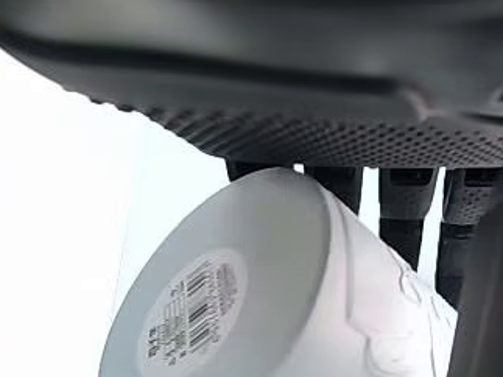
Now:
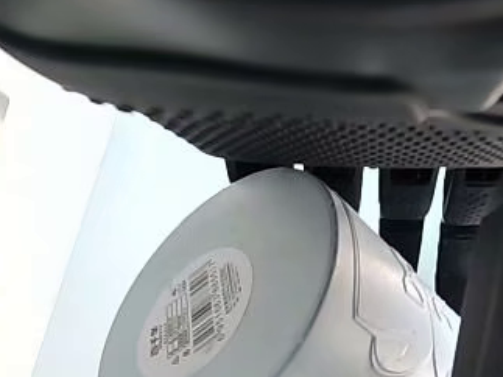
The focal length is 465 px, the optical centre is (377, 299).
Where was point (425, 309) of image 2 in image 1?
moved
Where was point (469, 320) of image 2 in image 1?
on the gripper
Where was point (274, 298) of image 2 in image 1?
moved
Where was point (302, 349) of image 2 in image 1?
moved
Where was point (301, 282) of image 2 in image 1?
moved
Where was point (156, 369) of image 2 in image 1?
moved
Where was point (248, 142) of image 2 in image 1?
on the gripper
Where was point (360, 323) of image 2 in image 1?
moved
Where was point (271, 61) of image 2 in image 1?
on the gripper
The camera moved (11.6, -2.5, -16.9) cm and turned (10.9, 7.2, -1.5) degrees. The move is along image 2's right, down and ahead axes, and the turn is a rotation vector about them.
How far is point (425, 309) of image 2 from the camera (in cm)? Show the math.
Match in image 1: it moved, so can't triangulate
Depth ≈ 9.3 cm
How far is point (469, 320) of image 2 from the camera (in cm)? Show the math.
Match in image 1: it moves with the camera, so can't triangulate
Depth ≈ 6.1 cm
